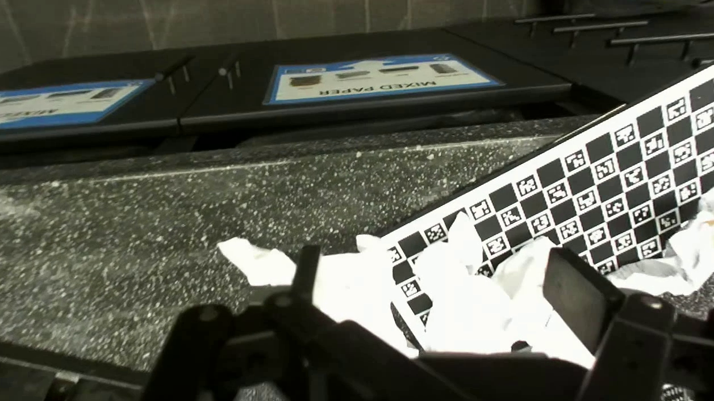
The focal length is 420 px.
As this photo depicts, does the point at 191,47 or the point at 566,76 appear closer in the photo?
the point at 566,76

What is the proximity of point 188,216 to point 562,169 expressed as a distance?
0.944 ft

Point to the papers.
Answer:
(462, 301)

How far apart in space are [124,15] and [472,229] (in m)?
1.052

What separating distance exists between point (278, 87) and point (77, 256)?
335mm

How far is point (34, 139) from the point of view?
460mm

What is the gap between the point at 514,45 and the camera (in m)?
0.730

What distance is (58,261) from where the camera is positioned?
1.049 ft

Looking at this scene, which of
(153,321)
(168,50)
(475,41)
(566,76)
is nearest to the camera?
(153,321)

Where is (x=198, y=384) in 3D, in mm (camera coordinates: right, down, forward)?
(-32, 37, 83)

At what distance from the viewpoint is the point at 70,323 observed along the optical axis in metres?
0.350

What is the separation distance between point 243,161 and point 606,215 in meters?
0.296

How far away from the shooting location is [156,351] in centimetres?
37.1

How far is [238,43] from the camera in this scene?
1028 mm

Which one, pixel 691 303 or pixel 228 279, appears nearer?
pixel 228 279

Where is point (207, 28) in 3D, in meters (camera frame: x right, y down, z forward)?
(-0.372, -0.428, 1.037)

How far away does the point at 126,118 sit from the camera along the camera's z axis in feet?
1.584

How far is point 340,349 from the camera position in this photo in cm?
8.8
